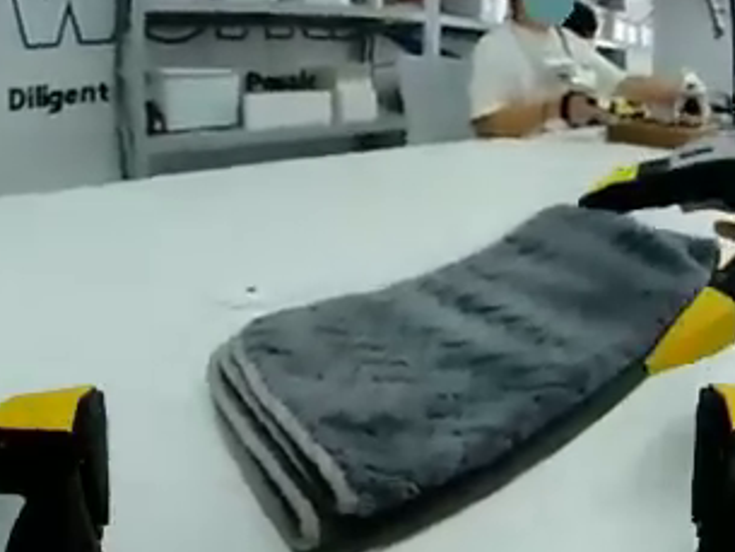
- Please compute the straight-line distance between the spot at <512, 278> and the spot at <97, 133>.
(A) 2449 mm
(B) 4525 mm
- (A)
- How far is the spot at <97, 133> from me, looking through this camera?
(A) 1138 mm
(B) 2214 mm
- (B)
- Give the depth of the spot at <196, 18> relative to the camera.
(A) 1511 mm
(B) 3410 mm
(C) 2270 mm
(D) 1006 mm
- (C)
